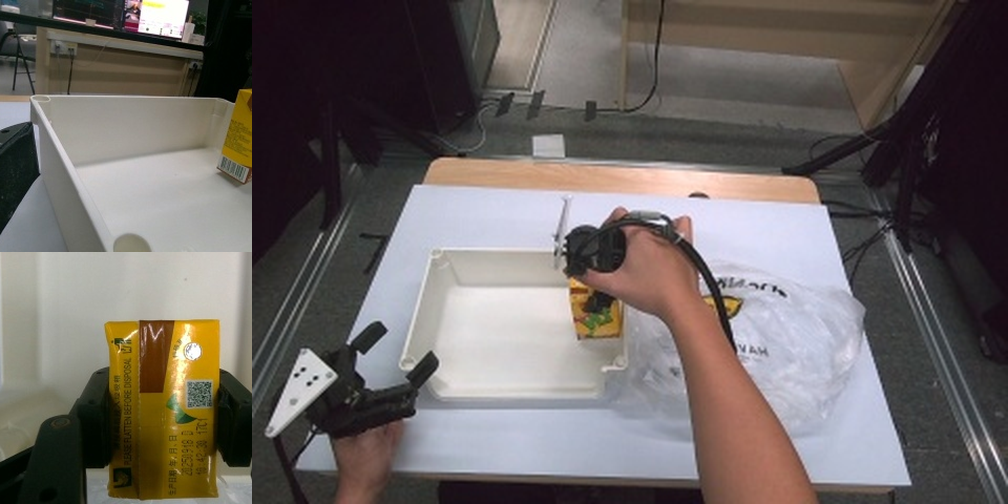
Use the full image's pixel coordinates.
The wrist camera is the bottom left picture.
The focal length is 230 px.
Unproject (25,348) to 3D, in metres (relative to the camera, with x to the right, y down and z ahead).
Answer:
(-0.080, -0.023, 0.192)

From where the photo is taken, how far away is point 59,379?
0.202 metres

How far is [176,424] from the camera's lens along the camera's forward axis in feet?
0.268

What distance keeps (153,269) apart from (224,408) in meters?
0.150

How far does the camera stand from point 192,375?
0.269 ft

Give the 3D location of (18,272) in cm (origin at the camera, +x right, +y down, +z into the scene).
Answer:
(-8.3, -8.2, 18.4)

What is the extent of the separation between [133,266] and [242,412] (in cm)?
16.2

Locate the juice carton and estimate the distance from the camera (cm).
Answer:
(163, 409), 8.1 cm

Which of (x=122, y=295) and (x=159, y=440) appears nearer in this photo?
(x=159, y=440)

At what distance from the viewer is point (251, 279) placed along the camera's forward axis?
0.178 m

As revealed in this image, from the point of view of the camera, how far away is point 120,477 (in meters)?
0.085

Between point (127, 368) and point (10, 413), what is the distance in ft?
0.340

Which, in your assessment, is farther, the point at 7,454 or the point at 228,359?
the point at 228,359

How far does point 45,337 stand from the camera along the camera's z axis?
0.201m

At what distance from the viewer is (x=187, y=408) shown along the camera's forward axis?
82 millimetres

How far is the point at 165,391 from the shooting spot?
8.1cm

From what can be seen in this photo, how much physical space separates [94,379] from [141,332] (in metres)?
0.027
